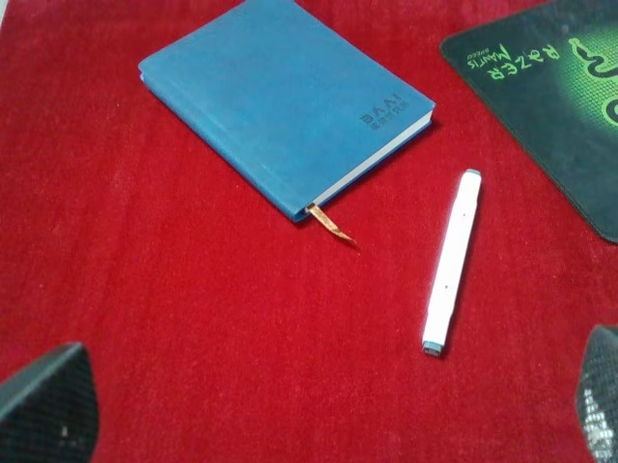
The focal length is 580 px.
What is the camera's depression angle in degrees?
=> 57
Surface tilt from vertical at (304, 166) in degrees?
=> 90
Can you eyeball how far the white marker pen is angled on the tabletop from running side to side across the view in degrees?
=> 72
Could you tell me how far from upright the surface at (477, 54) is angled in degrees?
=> 89
